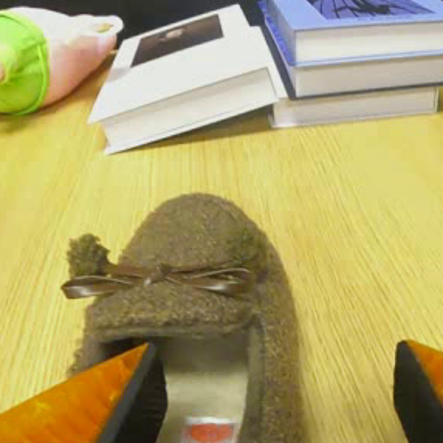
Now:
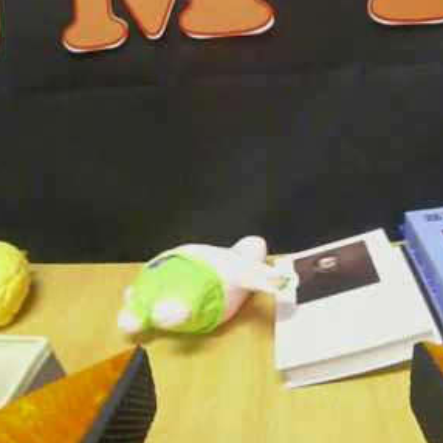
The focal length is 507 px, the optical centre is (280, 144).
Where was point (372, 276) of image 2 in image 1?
[216, 35]
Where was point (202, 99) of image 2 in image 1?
out of view
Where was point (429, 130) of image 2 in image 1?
out of view
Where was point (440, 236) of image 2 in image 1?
out of view
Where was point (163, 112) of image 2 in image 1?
out of view
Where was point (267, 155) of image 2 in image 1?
out of view
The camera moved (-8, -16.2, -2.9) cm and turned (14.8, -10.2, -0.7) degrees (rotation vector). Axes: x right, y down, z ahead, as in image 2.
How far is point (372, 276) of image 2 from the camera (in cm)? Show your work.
In image 1: (216, 35)
Lens distortion: too large to triangulate
Depth by eye ~ 55.6 cm
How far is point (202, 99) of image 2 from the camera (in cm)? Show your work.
In image 1: out of view, so can't triangulate
Depth by eye ~ 81.7 cm
